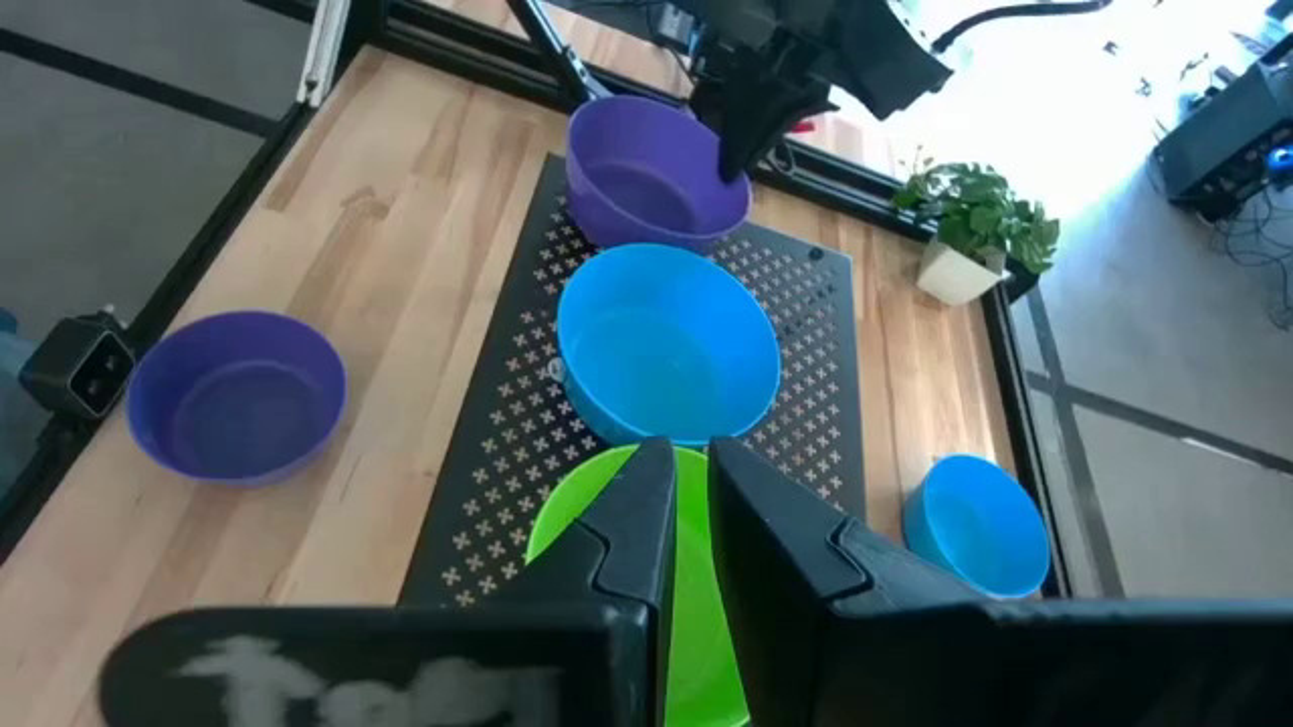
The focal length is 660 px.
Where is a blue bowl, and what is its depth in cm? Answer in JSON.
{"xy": [667, 336], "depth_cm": 36.9}
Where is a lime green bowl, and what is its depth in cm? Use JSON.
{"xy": [708, 697], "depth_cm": 26.9}
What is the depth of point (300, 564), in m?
0.402
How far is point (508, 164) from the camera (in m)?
0.634
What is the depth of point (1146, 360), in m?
2.325
